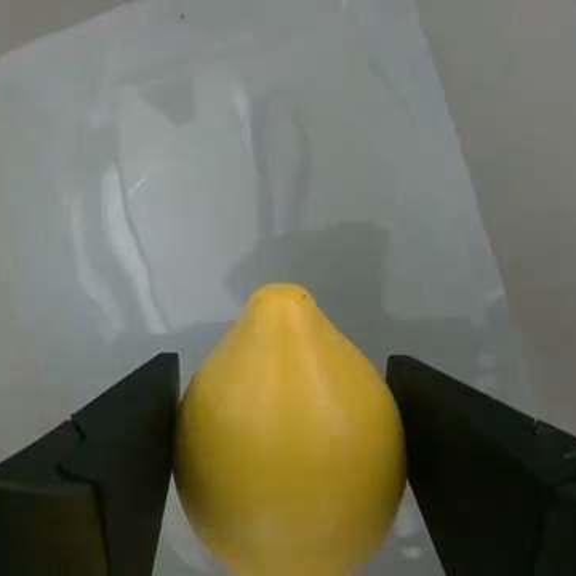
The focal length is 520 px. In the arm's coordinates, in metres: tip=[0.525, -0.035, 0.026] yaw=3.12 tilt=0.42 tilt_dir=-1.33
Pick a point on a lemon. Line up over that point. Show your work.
Lemon: pixel (288, 431)
Spot straight below the gripper: (291, 383)
Error right in the picture ≈ 0.001 m
Error up in the picture ≈ -0.004 m
Picture right, in the arm's axes = (cos(yaw), sin(yaw)) = (cos(3.12), sin(3.12)) = (-1.000, 0.022)
Picture up, in the arm's axes = (-sin(yaw), cos(yaw)) = (-0.022, -1.000)
Move = error right · picture right + error up · picture up = 0.001 · (-1.000, 0.022) + (-0.004) · (-0.022, -1.000) = (-0.001, 0.004) m
New position = tip + move = (0.525, -0.035) + (-0.001, 0.004) = (0.524, -0.031) m
Length of the move = √((-0.001)² + 0.004²) = 0.004 m
Lined up before moving (within 0.02 m)? 0.004 < 0.02, so yes
